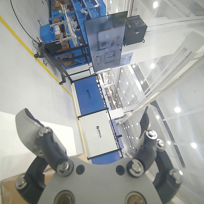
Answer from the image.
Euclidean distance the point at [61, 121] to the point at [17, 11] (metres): 2.2
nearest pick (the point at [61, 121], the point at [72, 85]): point at [61, 121]
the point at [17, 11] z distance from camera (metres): 1.4
